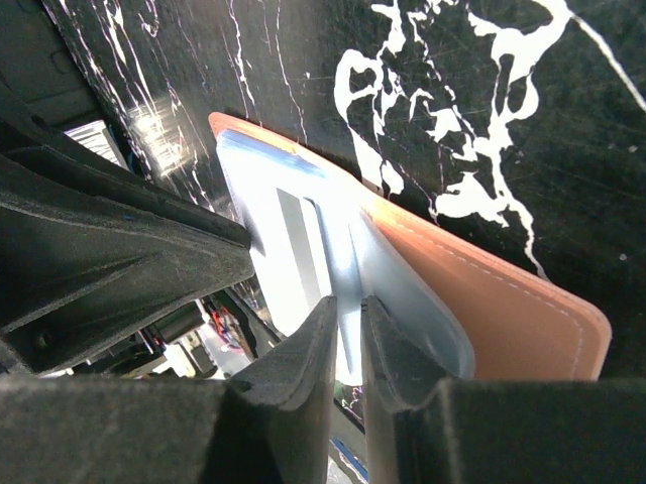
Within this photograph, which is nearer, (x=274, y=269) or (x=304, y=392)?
(x=304, y=392)

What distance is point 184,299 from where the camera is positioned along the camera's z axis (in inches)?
6.51

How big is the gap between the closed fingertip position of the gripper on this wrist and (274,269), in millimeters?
40

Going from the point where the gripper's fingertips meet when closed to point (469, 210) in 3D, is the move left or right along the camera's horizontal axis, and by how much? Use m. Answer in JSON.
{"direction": "right", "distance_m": 0.023}

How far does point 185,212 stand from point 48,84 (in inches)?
12.85

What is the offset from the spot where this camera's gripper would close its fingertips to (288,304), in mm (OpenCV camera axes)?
(-23, 5, 35)

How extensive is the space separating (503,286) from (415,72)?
48 millimetres

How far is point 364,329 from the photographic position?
0.121m

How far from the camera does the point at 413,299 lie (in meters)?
0.115

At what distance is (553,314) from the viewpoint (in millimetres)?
82

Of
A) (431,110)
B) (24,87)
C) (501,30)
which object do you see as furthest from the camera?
(24,87)

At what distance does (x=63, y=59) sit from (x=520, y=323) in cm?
45.4

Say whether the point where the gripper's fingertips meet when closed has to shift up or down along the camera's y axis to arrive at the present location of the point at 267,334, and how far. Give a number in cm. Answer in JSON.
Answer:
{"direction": "down", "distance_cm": 5.6}

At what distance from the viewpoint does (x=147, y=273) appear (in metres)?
0.156

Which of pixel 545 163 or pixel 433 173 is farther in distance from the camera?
pixel 433 173

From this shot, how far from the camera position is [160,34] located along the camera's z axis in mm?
193

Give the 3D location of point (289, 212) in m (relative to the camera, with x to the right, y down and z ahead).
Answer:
(-0.011, -0.010, 0.146)

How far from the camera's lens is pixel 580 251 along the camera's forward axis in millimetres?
74

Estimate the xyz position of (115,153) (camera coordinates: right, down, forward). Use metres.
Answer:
(-0.182, -0.078, 0.399)

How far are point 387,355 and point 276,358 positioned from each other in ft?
0.075

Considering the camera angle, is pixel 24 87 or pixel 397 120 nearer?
pixel 397 120

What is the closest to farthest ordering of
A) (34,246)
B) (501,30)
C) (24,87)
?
(501,30) → (34,246) → (24,87)

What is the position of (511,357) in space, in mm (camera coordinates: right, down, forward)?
(44, 27, 98)

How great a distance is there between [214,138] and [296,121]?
3.24 inches

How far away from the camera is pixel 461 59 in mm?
75

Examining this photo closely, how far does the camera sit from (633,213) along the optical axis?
0.207ft

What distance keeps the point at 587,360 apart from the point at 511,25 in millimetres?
62
